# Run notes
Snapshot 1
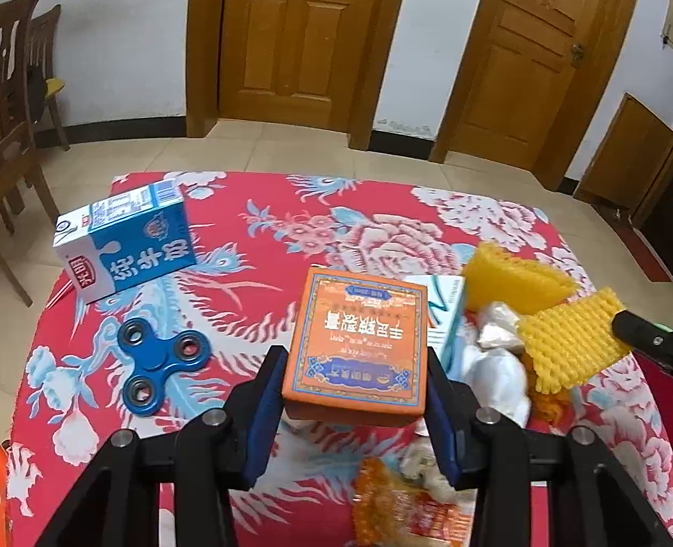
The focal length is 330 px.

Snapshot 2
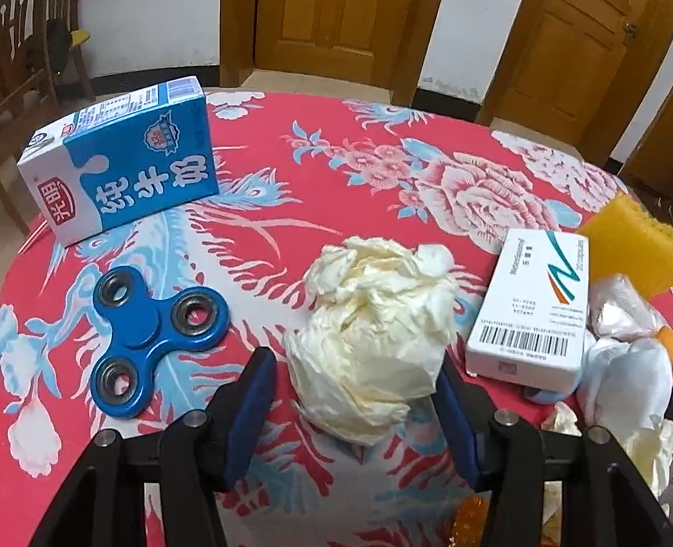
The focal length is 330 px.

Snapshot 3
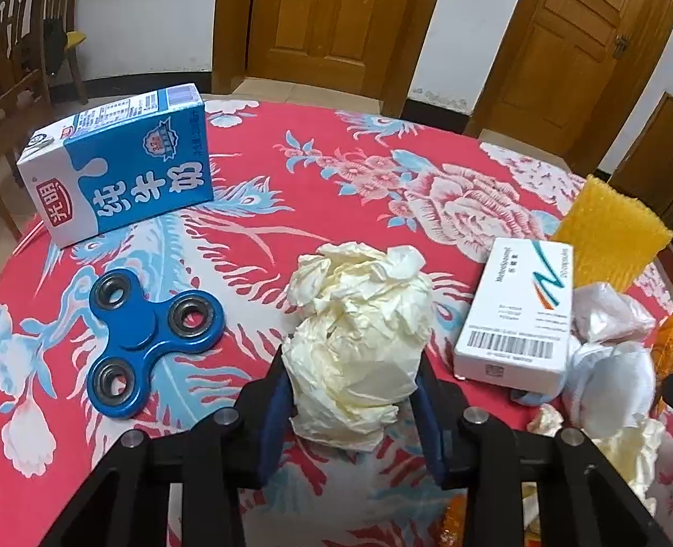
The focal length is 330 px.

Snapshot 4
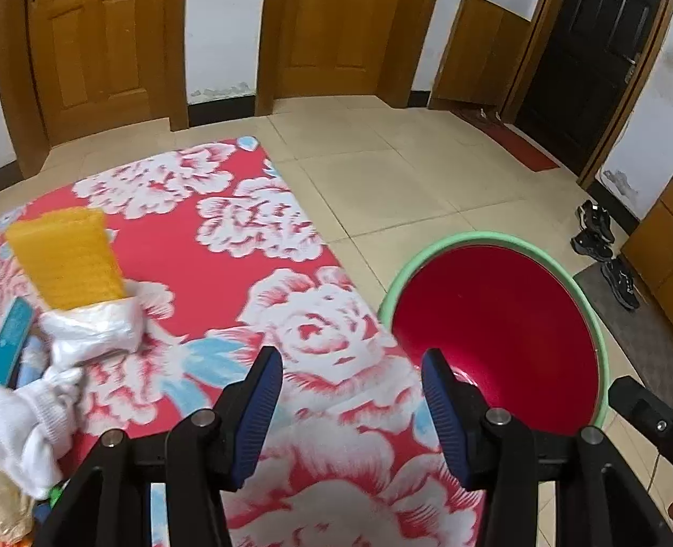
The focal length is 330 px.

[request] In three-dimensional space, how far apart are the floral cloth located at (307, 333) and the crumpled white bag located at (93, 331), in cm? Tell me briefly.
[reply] 13.4 centimetres
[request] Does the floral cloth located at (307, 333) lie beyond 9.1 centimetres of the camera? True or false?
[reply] True
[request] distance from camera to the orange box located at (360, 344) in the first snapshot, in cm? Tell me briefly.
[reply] 10.1 centimetres.
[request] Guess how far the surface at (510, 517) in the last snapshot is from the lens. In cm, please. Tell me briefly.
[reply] The surface at (510, 517) in the last snapshot sits about 4.3 centimetres away.
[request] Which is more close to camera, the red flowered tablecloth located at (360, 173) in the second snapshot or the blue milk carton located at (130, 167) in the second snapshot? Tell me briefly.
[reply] Going with the blue milk carton.
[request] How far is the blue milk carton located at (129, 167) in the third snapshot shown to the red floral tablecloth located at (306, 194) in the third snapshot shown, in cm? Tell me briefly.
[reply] Approximately 10.8 centimetres.
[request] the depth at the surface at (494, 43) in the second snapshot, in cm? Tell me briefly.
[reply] It's 111.7 centimetres away.
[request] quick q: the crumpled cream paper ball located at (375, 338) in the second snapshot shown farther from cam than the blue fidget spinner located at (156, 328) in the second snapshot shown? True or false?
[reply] False
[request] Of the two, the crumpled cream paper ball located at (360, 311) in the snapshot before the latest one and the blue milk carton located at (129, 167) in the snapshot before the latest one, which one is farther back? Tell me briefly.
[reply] the blue milk carton
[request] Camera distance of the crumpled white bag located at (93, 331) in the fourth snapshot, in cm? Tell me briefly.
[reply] Depth: 15.1 centimetres.
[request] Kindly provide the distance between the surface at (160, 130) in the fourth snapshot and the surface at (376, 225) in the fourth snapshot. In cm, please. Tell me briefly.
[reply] Close to 121.0 centimetres.
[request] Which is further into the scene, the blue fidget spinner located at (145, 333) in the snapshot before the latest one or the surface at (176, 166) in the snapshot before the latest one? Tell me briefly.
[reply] Farther: the surface at (176, 166) in the snapshot before the latest one
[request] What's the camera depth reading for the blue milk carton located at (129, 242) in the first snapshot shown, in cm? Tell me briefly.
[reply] Looks like 20.6 centimetres.
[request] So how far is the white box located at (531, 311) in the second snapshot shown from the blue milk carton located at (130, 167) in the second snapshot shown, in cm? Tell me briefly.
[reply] approx 20.4 centimetres
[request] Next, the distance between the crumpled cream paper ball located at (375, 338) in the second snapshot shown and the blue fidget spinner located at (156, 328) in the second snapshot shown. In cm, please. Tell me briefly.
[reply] I'd say 9.0 centimetres.
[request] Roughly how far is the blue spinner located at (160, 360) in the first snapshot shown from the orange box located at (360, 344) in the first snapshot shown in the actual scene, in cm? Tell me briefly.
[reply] It's about 15.0 centimetres.
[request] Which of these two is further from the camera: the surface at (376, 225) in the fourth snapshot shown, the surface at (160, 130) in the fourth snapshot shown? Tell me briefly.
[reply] That would be the surface at (160, 130) in the fourth snapshot shown.
